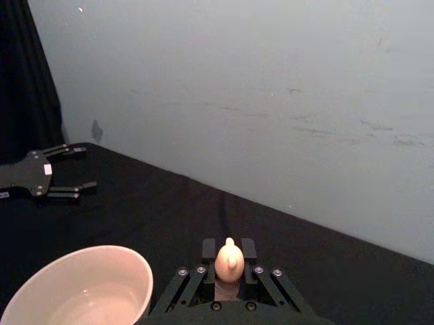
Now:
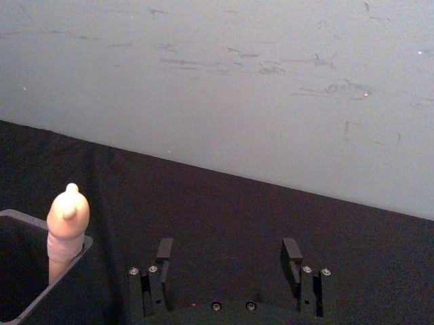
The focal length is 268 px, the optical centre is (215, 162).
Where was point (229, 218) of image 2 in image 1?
[356, 284]
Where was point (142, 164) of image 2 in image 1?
[266, 216]
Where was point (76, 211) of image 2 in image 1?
moved
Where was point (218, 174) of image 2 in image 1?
[340, 234]
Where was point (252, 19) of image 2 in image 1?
[389, 97]
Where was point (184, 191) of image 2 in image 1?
[308, 249]
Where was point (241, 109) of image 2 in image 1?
[369, 175]
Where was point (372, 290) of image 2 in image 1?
out of view
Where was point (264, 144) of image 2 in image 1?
[393, 211]
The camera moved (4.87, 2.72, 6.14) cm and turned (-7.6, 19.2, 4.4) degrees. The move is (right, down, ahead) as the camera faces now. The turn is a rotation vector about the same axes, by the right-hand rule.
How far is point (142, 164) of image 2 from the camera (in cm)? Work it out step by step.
Match in image 1: (266, 216)
Lens distortion: small
Without the rotation = (266, 216) rotated by (7.6, -19.2, -4.4) degrees = (178, 179)
Parallax in x = 178 - 142 = 36 px
Pixels from centre = 178 - 215 = -37 px
Depth = (focal length · move right - pixels from centre · move ahead) / parallax = (268 · 4.87 - (-37) · 6.14) / 36 = (1305.16 - (-227.18)) / 36 = 1532.34 / 36 = 42.6 cm
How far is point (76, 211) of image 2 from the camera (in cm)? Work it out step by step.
Match in image 1: it moved, so can't triangulate
Estimated depth ≈ 11.5 cm
